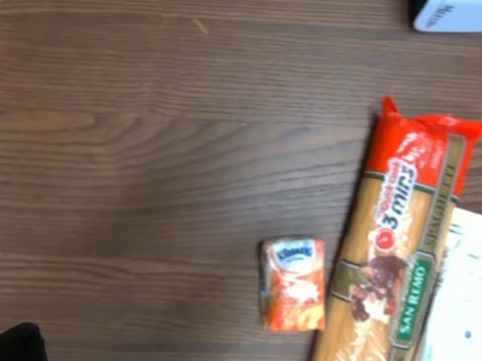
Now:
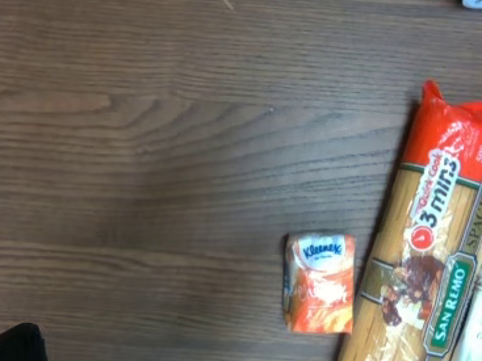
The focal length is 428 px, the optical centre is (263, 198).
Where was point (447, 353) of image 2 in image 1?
[412, 346]
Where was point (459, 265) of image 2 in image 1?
[419, 264]
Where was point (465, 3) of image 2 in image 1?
[417, 27]
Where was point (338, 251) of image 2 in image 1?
[309, 253]
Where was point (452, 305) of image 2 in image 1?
[414, 300]
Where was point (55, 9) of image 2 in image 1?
[41, 35]
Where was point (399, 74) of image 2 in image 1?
[361, 91]
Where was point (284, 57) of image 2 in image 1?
[255, 76]
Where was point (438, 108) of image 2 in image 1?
[395, 121]
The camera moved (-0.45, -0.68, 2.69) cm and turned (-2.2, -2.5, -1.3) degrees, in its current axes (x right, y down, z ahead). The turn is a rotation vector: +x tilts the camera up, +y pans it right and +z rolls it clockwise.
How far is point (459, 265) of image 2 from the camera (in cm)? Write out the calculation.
Match in image 1: (419, 264)
Lens distortion: small
With the camera's turn undone = (419, 264) rotated by (2.2, 2.5, 1.3) degrees = (438, 252)
Shift in x = 438 - 459 = -21 px
Pixels from centre = 438 - 263 = 175 px
Depth = (focal length * move right - pixels from centre * move ahead) / shift = (428 * (-0.45) - 175 * 2.69) / (-21) = (-192.6 - 470.75) / (-21) = -663.35 / (-21) = 31.6 cm
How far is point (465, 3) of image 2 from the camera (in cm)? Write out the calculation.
Match in image 1: (417, 27)
Lens distortion: small
With the camera's turn undone = (417, 27) rotated by (2.2, 2.5, 1.3) degrees = (445, 8)
Shift in x = 445 - 465 = -20 px
Pixels from centre = 445 - 263 = 182 px
Depth = (focal length * move right - pixels from centre * move ahead) / shift = (428 * (-0.45) - 182 * 2.69) / (-20) = (-192.6 - 489.58) / (-20) = -682.18 / (-20) = 34.1 cm
